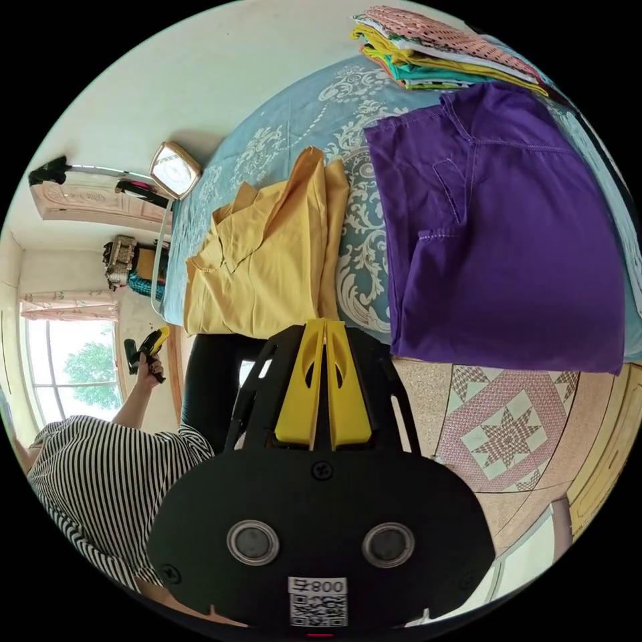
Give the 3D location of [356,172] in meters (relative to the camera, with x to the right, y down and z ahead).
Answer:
(0.064, -0.270, 0.263)

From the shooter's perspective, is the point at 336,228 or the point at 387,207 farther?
the point at 336,228

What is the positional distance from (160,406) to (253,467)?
421.0 centimetres

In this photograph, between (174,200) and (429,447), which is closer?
(429,447)

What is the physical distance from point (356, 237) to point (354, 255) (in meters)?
0.029

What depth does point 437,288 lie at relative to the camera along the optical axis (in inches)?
6.96

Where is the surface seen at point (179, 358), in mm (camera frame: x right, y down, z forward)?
(-2568, 582, 2825)

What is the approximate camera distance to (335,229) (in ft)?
0.875

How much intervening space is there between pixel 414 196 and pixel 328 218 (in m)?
0.136

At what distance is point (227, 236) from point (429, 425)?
3.487ft

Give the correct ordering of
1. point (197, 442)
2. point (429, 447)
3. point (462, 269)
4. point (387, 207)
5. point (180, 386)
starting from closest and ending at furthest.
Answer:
1. point (462, 269)
2. point (387, 207)
3. point (197, 442)
4. point (429, 447)
5. point (180, 386)

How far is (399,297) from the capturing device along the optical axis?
0.676 feet

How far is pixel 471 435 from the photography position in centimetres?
58.4

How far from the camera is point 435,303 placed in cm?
17.9

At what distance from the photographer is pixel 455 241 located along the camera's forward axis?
155mm

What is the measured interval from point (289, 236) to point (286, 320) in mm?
152

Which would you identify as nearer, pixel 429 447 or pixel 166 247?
pixel 429 447

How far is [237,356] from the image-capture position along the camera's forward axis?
1.894 ft

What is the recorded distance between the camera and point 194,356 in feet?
1.730

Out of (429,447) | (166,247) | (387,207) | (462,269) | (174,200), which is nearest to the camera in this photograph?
(462,269)

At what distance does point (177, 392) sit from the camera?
9.462 feet

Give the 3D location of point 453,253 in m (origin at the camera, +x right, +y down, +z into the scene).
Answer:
(0.141, -0.077, 0.162)

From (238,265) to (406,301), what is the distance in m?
0.380
